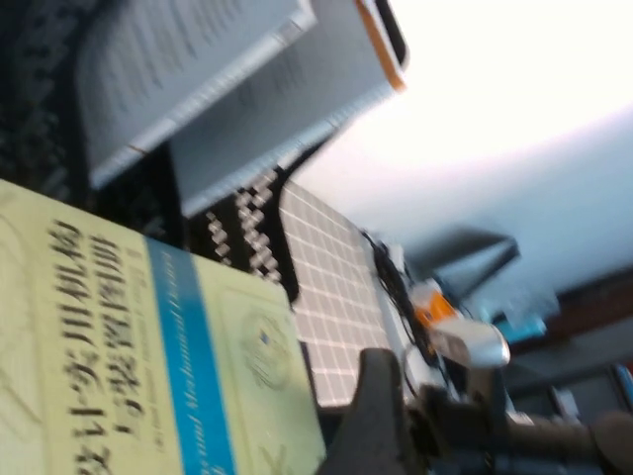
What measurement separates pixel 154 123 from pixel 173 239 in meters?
0.09

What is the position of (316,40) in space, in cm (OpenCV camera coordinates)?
(0.3, -14.4, 41.9)

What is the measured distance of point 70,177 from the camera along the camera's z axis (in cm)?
35.2

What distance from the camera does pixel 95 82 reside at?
1.328 ft

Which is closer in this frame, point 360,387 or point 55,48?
point 360,387

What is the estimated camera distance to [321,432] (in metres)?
0.45

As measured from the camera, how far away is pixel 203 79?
35.3 cm

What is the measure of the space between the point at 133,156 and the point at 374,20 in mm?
184

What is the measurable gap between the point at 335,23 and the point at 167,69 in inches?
4.83

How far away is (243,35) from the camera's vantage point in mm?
338

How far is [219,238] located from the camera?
0.54 m

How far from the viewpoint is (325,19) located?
0.42 meters

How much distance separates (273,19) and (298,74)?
0.308 feet

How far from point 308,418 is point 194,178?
0.649 ft

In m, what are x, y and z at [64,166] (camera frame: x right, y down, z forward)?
(-0.147, -0.047, 0.358)

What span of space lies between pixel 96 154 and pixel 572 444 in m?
0.40

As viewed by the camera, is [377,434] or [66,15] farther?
[66,15]

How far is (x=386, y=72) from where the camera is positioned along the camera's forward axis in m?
0.39

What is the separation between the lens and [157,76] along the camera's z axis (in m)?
0.37

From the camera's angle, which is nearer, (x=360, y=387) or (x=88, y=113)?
(x=360, y=387)

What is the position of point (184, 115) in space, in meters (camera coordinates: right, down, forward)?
(-0.079, -0.080, 0.369)
